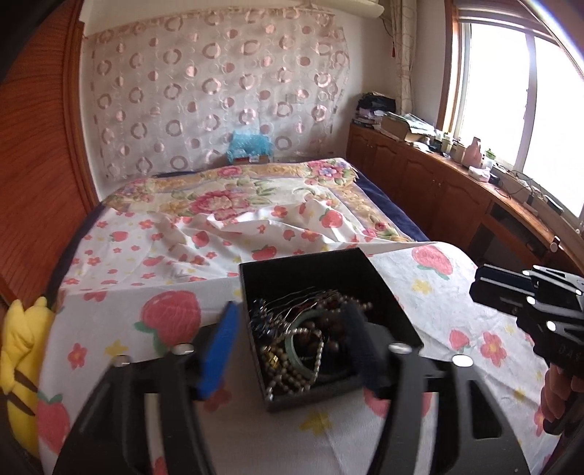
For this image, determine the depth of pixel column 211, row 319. Approximately 21.9cm.
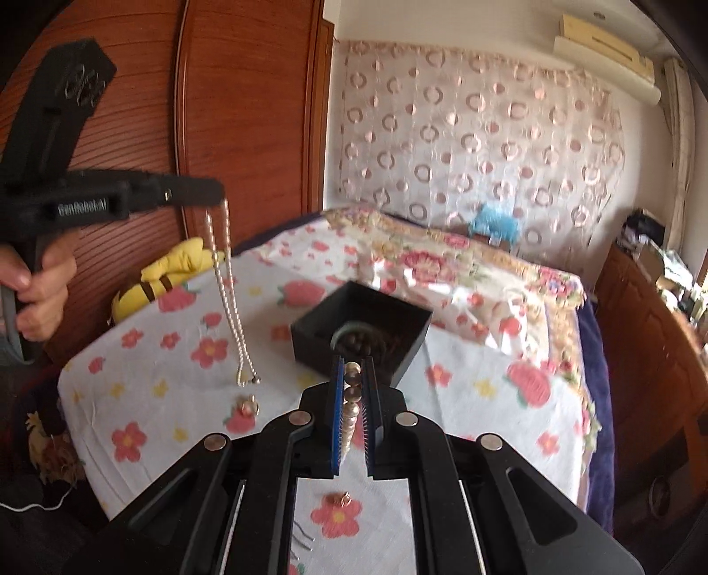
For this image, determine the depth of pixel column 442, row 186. Approximately 189.7cm.
